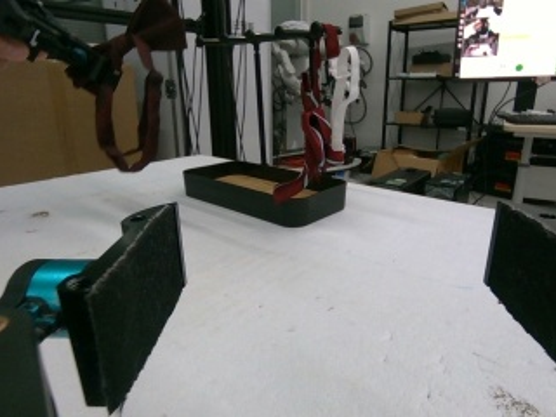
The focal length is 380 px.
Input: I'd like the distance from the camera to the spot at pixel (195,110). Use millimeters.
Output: 1628 millimeters.
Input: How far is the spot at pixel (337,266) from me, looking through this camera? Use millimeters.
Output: 294 millimeters.
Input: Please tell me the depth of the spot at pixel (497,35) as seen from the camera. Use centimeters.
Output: 146.1 centimeters.
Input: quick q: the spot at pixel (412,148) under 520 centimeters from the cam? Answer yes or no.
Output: Yes.
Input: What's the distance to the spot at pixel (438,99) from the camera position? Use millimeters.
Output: 3124 millimeters.
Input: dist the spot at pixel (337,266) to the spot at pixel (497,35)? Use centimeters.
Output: 161.3 centimeters.
